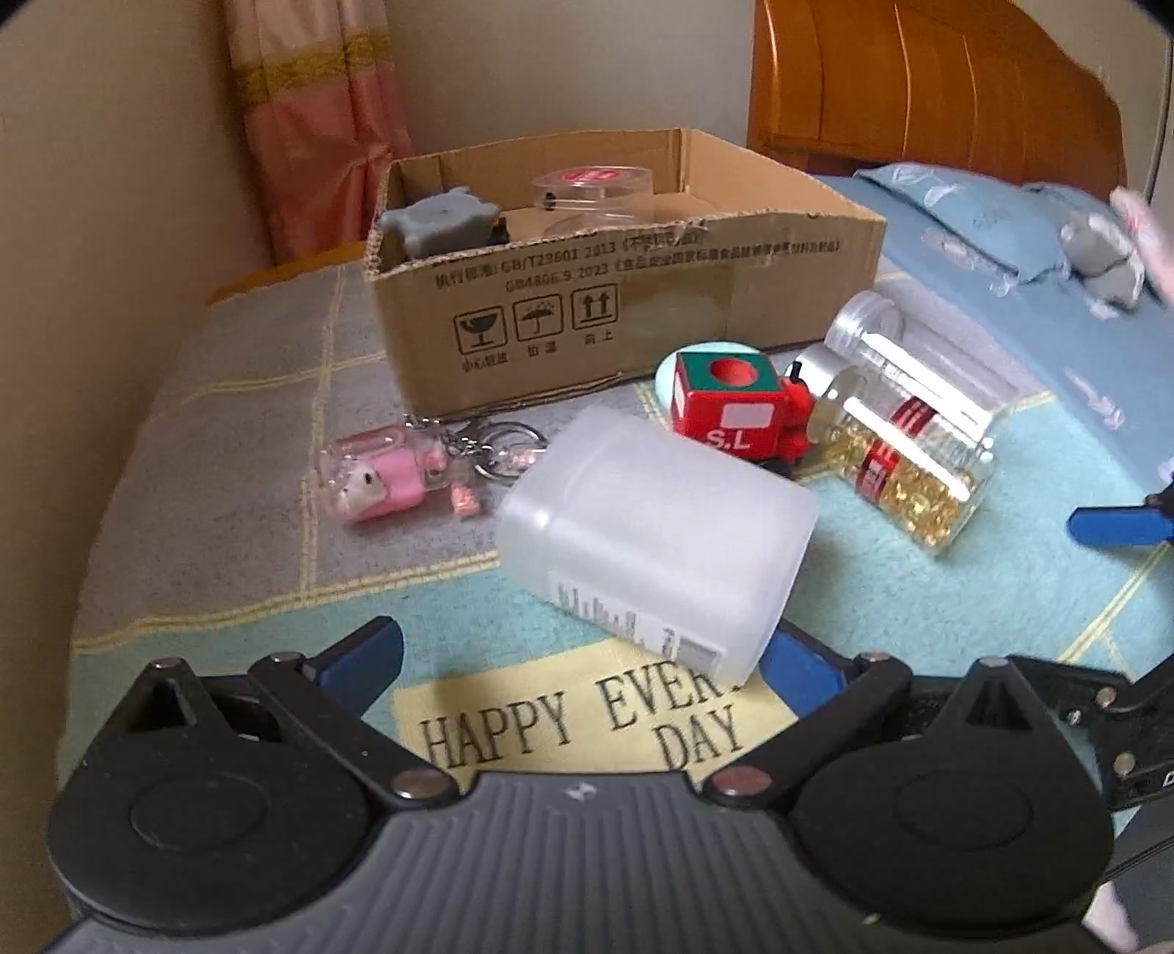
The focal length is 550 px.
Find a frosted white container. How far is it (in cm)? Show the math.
Pixel: (646, 531)
Opposite edges: (522, 476), (788, 596)
Span in the image = √((788 - 522)² + (596 - 476)²) = 292 px
Physical span ≈ 8.1 cm
Distance = focal length × physical span / span in the image = 550 × 8.1 / 292 = 15.3 cm
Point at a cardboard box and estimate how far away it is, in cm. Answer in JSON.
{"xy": [752, 253], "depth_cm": 22.1}
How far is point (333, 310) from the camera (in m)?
0.32
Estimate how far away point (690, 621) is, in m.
0.14
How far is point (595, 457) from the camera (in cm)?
16.1
